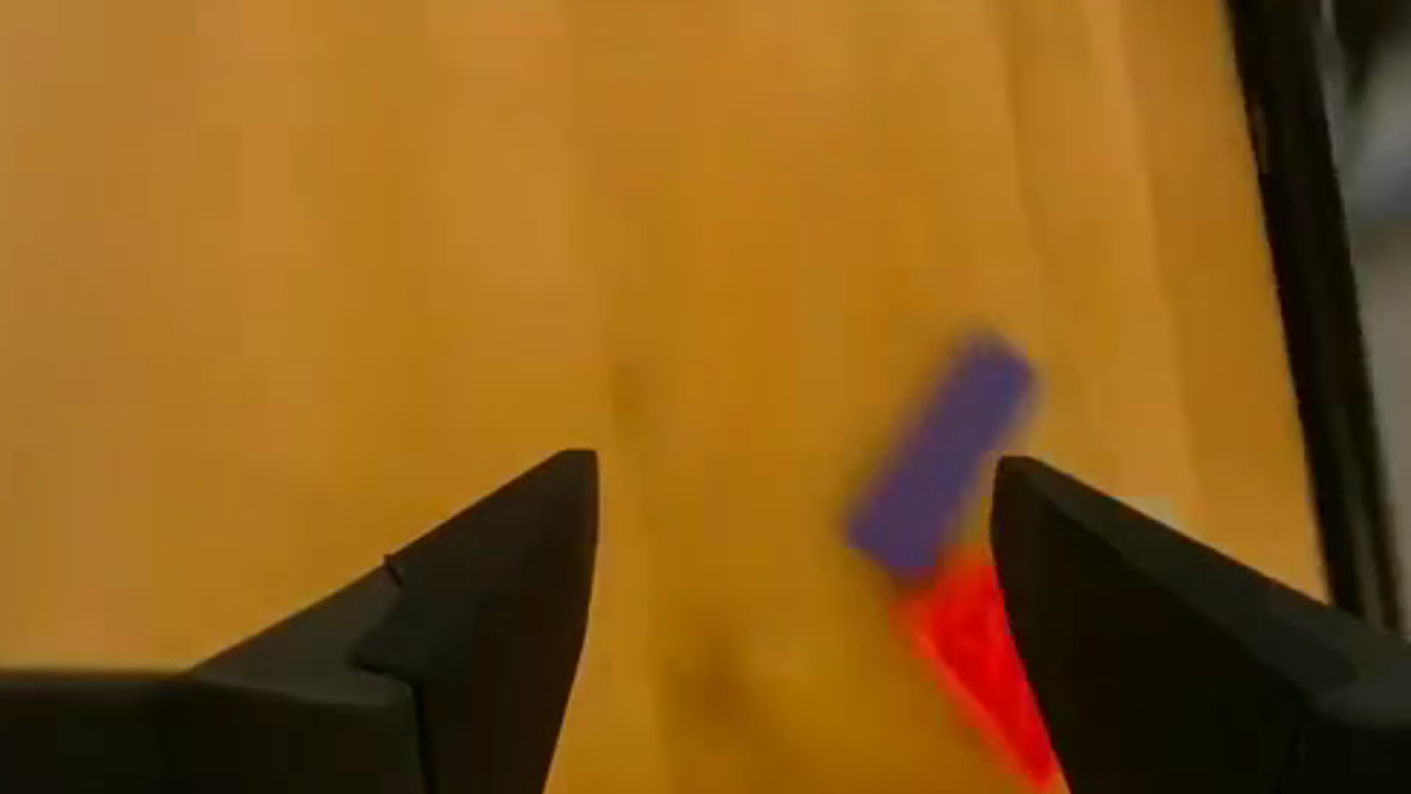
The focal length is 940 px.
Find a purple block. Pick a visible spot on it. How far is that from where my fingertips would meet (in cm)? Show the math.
Where the fingertips would meet: pixel (799, 495), depth ~ 11.0 cm
Purple block: pixel (907, 521), depth ~ 28.6 cm
Forward = object depth - fingertip depth = 28.6 - 11.0 = 17.6 cm
Right of the fingertips ~ 5.0 cm
Down from the fingertips ~ 3.9 cm
Distance = sqrt(forward**2 + right**2 + down**2) = sqrt(17.6**2 + 5.0**2 + 3.9**2) = 18.7 cm
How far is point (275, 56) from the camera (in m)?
0.259
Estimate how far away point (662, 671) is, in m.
0.266
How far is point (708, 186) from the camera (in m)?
0.283
